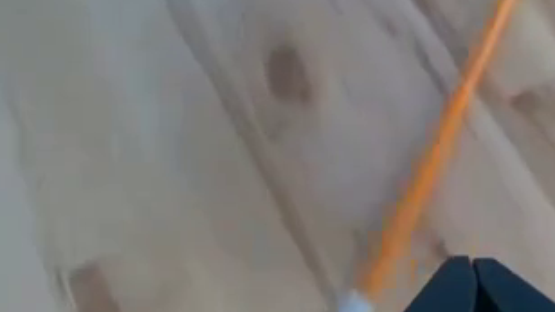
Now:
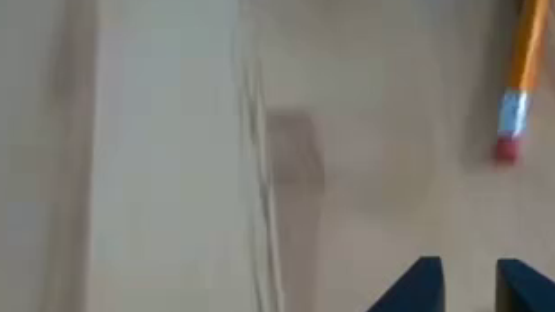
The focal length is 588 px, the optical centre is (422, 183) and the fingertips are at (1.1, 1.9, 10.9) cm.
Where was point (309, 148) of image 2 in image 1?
[102, 289]
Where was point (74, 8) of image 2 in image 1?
out of view
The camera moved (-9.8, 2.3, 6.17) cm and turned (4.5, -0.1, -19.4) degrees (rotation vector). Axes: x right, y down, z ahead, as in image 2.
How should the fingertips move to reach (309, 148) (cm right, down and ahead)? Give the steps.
Match in image 1: (102, 289)
Lens distortion: small
With the camera's turn undone = (102, 289) rotated by (-4.5, 0.1, 19.4) degrees = (75, 222)
Shift in x = 75 - 309 = -234 px
Pixels from centre = 75 - 422 = -347 px
Depth = (focal length · move right - pixels from centre · move ahead) / shift = (588 · (-9.8) - (-347) · 6.17) / (-234) = (-5762.4 - (-2140.99)) / (-234) = -3621.41 / (-234) = 15.5 cm
Right of the camera = (x - centre x) · depth / focal length = (309 - 422) · 15.5 / 588 = -3.0 cm
Down from the camera = (y - centre y) · depth / focal length = (148 - 183) · 15.5 / 588 = -0.9 cm
Offset = (right, down, depth) - fingertips = (-3.0, -0.9, 15.5) - (1.1, 1.9, 10.9) = (-4.1, -2.8, 4.6) cm
Is that point where the fingertips would close? no
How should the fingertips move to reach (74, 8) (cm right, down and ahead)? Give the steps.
Match in image 1: out of view, so can't triangulate
Depth ≈ 16.5 cm
Right of the camera ≈ -9.9 cm
Down from the camera ≈ -5.0 cm
Offset = (right, down, depth) - fingertips = (-9.9, -5.0, 16.5) - (1.1, 1.9, 10.9) = (-11.0, -6.9, 5.6) cm
Is that point where the fingertips would close? no
